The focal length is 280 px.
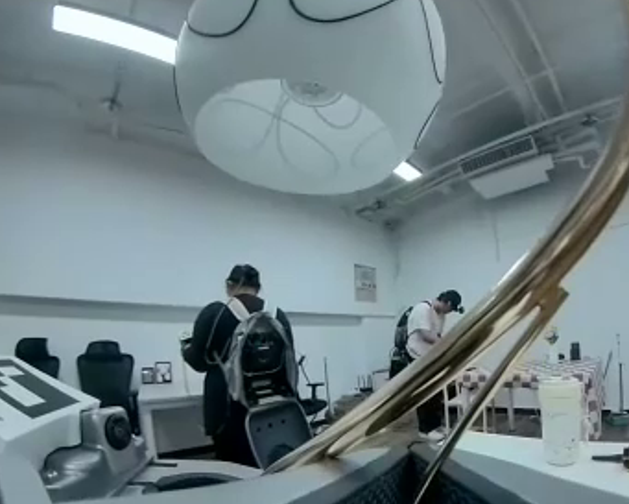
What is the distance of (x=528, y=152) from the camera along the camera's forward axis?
7.366 feet

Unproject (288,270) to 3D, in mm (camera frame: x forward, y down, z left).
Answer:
(3481, 217, 312)

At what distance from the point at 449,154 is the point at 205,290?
3220 millimetres

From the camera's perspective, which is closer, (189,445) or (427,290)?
(189,445)

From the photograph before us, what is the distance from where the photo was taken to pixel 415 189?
3560mm

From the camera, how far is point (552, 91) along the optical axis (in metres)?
2.066

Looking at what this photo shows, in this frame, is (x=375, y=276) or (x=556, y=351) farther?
(x=375, y=276)

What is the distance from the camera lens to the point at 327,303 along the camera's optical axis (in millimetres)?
3634

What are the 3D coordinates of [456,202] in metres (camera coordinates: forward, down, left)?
(3.713, -0.793, -1.989)

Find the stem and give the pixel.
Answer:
[607, 159]

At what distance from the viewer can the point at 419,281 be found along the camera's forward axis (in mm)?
4023

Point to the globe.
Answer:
(312, 67)

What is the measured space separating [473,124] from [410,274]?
2352mm

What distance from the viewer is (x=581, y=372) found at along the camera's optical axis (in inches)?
41.14

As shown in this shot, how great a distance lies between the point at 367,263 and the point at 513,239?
2.098 meters

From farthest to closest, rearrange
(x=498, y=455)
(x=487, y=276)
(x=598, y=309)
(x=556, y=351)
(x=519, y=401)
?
(x=487, y=276)
(x=519, y=401)
(x=598, y=309)
(x=556, y=351)
(x=498, y=455)

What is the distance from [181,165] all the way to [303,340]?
2.379 m

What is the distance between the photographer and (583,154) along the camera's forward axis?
1990 millimetres

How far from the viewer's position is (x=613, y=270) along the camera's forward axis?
183.0cm
